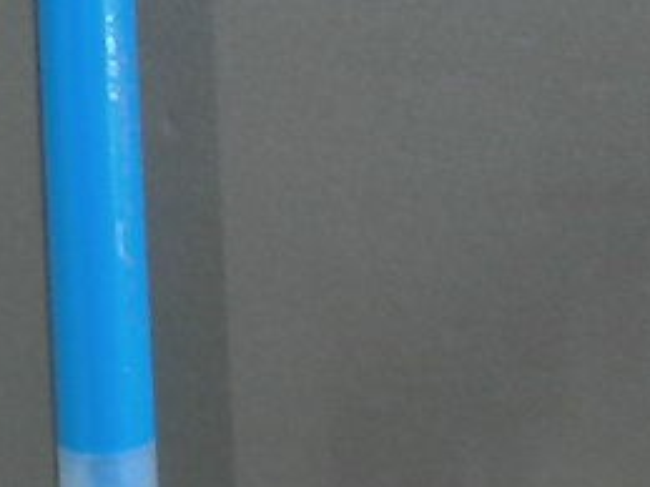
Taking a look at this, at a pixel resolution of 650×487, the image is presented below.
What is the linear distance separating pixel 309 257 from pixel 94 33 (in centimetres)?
5.1

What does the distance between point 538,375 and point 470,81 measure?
48mm

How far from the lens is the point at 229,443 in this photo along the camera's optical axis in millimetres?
192

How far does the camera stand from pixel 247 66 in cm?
18.9

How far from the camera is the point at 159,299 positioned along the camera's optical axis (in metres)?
0.190

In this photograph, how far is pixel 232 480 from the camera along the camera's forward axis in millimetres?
192

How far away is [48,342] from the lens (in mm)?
189

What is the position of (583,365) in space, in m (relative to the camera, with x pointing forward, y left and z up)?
(0.195, -0.040, -0.019)

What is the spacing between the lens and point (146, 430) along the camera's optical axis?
0.182 meters

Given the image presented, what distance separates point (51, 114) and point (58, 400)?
0.045 metres

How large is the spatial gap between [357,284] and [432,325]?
0.014 metres

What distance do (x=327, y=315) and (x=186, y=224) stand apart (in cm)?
2.7

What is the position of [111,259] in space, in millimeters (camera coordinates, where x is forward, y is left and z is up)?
(177, 33, -3)

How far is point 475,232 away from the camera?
19.3cm

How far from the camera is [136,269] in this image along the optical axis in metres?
0.180

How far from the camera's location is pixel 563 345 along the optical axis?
19.5 cm

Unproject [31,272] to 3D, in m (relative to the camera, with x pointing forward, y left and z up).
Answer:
(0.188, 0.048, -0.005)
